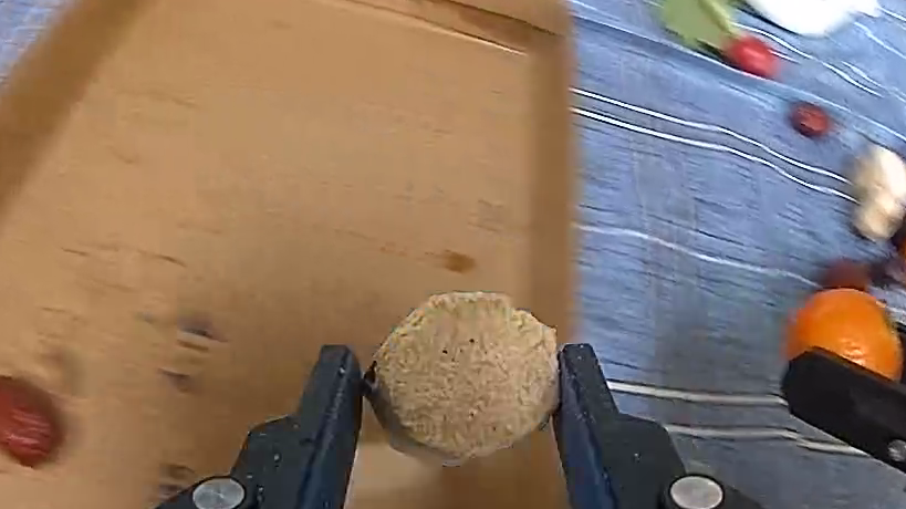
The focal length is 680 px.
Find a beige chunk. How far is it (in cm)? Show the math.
Location: (469, 366)
Opposite edges: (374, 377), (555, 377)
Size in the image = 555 - 374 = 181 px
Actual size: about 3.0 cm
Distance from the camera = focal length * actual size / size in the image = 680 * 3.0 / 181 = 11.3 cm
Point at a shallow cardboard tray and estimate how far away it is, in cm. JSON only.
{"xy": [279, 132], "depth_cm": 26.5}
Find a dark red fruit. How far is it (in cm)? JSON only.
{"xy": [14, 411], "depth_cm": 15.5}
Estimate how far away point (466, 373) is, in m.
0.11
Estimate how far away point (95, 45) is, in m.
0.26
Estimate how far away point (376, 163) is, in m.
0.27
